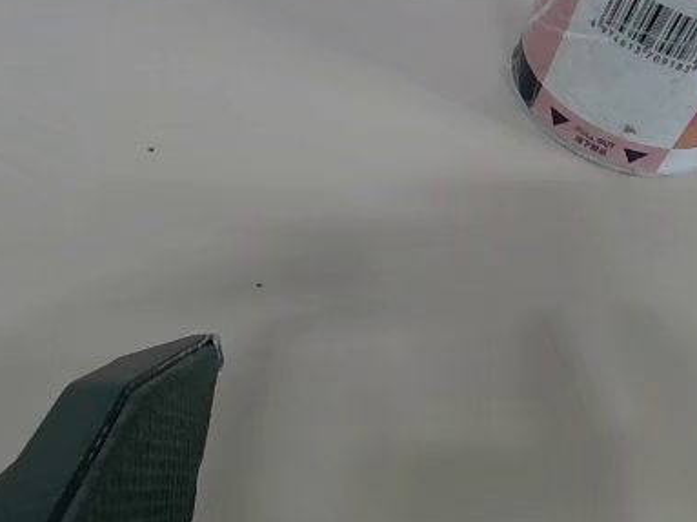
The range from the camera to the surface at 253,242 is 14.9 centimetres.
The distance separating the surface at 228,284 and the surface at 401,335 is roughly 3.5 centimetres.
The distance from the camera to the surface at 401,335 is 14.0 centimetres.
